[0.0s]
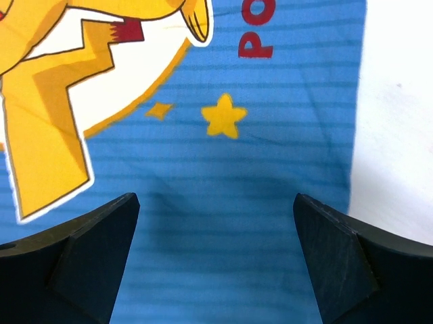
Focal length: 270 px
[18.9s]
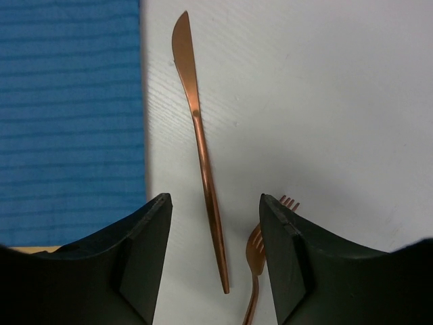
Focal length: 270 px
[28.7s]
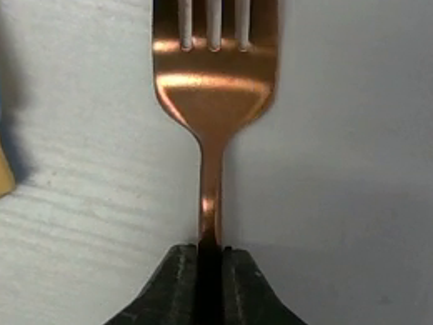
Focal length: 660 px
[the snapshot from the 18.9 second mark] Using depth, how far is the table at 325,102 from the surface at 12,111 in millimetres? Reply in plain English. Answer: A straight line from the table at 325,102 to the surface at 12,111 would be 234 millimeters long.
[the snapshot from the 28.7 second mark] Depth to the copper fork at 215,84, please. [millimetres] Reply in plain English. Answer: The copper fork at 215,84 has a depth from the camera of 136 millimeters.
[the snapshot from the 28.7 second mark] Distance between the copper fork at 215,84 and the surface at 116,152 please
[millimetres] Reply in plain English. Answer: The direct distance between the copper fork at 215,84 and the surface at 116,152 works out to 28 millimeters.
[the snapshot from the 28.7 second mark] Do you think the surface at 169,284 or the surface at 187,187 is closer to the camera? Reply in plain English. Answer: Between the surface at 169,284 and the surface at 187,187, the one more in the foreground is the surface at 169,284.
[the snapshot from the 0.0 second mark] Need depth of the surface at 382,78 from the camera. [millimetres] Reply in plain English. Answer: The distance from the camera to the surface at 382,78 is 165 millimeters.
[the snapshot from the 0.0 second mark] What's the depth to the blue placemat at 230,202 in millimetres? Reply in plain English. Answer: The depth of the blue placemat at 230,202 is 173 millimeters.
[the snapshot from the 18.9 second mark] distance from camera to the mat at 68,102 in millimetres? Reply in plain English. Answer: The mat at 68,102 lies at roughly 196 millimeters from the camera.
